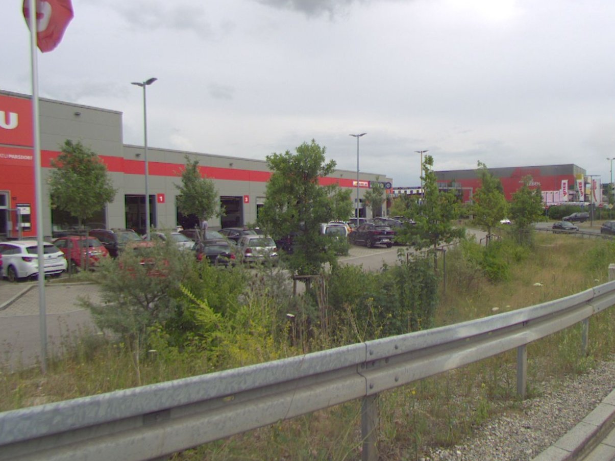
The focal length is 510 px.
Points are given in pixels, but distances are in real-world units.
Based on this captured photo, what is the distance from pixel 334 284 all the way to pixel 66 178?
11573 mm

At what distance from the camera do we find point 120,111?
3652 centimetres

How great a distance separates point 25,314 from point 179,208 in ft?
40.0

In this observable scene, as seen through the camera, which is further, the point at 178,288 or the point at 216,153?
the point at 216,153

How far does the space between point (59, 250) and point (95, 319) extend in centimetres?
1420

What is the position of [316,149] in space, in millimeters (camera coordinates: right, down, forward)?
(267, -2076, 13494)

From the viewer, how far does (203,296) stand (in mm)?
9086

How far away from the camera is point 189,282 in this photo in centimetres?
920

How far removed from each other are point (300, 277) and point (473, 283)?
1309cm

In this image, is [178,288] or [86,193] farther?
[86,193]

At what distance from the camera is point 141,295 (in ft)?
30.8

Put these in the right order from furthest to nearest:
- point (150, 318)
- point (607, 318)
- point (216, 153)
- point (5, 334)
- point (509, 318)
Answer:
point (216, 153) → point (509, 318) → point (5, 334) → point (150, 318) → point (607, 318)

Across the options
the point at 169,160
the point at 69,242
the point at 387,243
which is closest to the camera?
the point at 69,242

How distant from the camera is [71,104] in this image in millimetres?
33608

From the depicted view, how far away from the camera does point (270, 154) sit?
44.5 ft

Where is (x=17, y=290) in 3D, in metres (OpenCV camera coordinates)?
(-9.54, 1.91, 17.62)

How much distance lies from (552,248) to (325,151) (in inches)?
1509

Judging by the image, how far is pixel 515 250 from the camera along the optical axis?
32539mm

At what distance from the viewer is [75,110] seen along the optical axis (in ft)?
111

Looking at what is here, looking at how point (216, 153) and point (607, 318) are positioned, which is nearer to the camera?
point (607, 318)

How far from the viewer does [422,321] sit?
18015 millimetres

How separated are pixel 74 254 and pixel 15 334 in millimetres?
10629

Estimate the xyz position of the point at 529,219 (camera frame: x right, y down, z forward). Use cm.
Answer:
(1745, -87, 3857)
